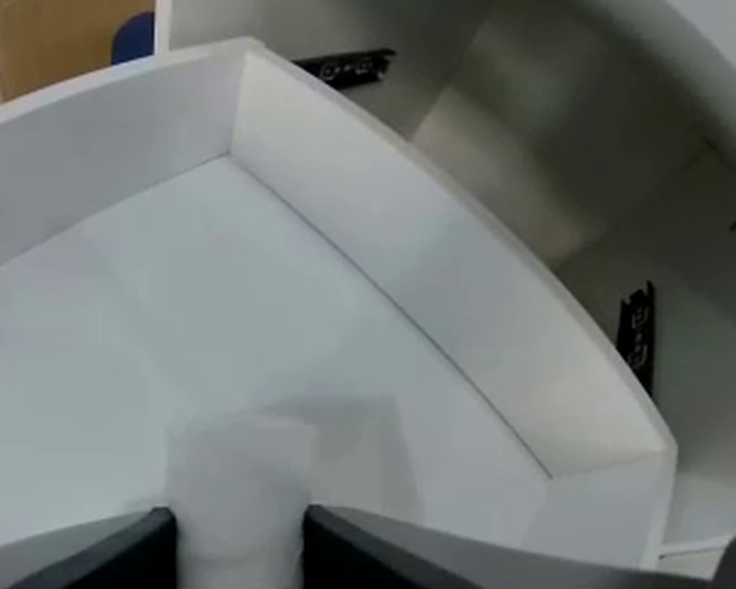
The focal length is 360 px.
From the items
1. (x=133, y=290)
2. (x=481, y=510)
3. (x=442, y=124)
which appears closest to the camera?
(x=133, y=290)

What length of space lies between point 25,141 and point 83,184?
0.146 ft

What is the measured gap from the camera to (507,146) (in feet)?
2.036

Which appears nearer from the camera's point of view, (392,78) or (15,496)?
(15,496)

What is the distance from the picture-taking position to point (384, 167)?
7.87 inches

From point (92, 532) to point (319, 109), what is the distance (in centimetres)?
21.7

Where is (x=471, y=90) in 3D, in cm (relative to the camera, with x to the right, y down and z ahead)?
(18.6, -33.3, 60.1)

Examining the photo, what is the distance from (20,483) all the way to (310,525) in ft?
0.422

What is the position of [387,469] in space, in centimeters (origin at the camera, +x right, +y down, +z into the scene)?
(1.4, 8.9, 18.0)

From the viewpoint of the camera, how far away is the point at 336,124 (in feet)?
0.655

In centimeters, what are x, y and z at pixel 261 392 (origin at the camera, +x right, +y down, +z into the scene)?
(-5.0, 4.8, 16.8)

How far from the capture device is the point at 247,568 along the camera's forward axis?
0.071 meters

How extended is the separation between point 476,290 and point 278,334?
0.358 feet

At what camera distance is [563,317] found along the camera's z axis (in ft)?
0.622

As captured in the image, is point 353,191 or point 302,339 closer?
point 302,339

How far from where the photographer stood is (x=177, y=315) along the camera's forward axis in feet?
0.544

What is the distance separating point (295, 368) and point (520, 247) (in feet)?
0.427

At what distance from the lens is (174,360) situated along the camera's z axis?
0.504 ft

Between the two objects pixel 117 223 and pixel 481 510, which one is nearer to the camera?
pixel 117 223

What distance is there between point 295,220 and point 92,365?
0.153 meters

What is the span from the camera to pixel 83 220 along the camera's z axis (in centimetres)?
16.3

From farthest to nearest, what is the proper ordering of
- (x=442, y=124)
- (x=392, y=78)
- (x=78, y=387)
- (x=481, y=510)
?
(x=442, y=124) → (x=392, y=78) → (x=481, y=510) → (x=78, y=387)

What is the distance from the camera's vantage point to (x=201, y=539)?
0.071 meters
